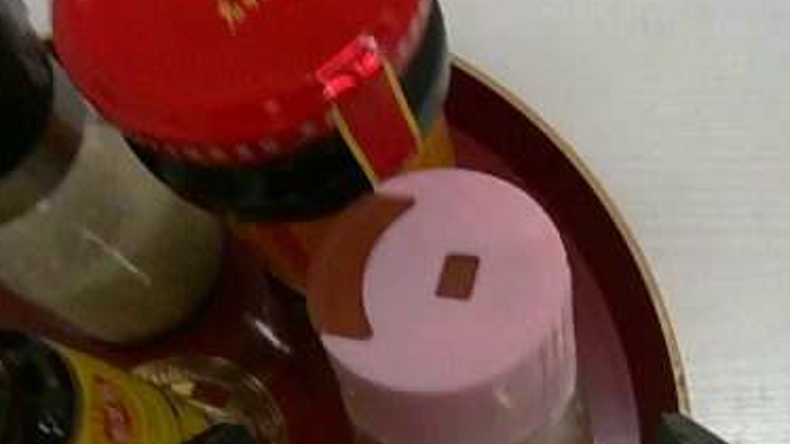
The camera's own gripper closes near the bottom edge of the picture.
Suppose you drive the end effector forward by 8 centimetres. Would you still come up short of the red-capped jar? -> no
Say whether the arm needs to shift left or right to align with the red-capped jar. -> left
